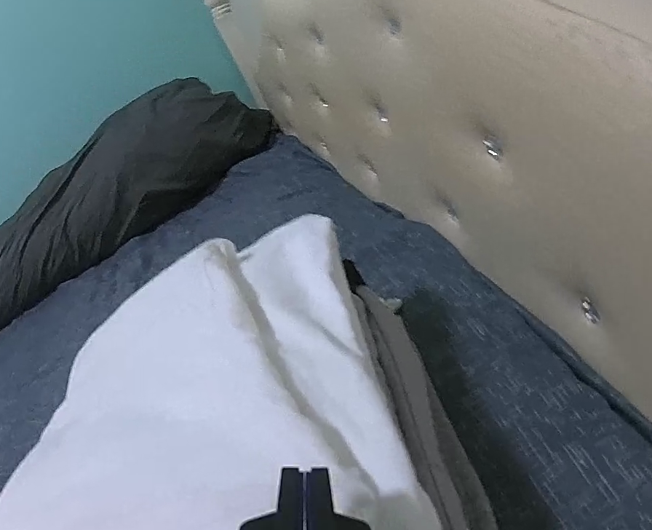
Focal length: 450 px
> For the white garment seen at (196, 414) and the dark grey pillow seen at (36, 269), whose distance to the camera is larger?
The dark grey pillow.
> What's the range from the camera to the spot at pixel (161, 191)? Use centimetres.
89.0cm.
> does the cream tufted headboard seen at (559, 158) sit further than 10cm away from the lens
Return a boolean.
True
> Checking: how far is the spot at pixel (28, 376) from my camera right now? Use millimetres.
646mm.
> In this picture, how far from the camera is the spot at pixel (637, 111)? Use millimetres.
157mm.
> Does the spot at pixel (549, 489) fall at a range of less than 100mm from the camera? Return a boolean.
False
